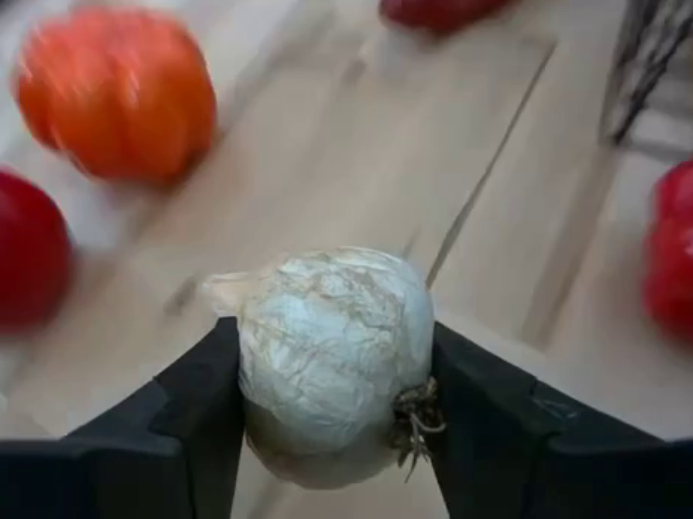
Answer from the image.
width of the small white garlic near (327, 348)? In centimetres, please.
About 3.6cm.

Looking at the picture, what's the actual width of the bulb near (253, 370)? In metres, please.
I'd say 0.035m.

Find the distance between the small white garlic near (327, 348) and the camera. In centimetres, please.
8.1cm or so.

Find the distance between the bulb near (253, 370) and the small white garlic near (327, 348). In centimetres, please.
Looks like 1.4cm.

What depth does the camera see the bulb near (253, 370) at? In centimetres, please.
Depth: 8.4cm.

